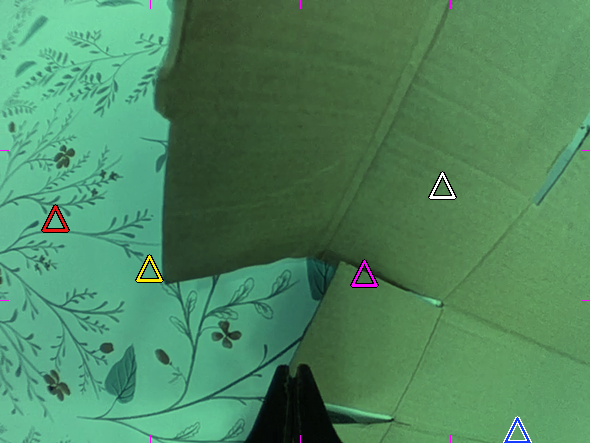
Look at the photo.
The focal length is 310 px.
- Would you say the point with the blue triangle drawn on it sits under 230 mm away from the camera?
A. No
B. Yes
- B.
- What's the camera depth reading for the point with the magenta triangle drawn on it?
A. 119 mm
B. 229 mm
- A.
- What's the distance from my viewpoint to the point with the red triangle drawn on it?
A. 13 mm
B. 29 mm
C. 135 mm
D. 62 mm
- C.
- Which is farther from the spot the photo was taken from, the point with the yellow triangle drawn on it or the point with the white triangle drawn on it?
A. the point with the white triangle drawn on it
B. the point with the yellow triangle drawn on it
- B.
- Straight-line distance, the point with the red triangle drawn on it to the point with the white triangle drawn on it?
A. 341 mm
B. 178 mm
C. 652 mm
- B.
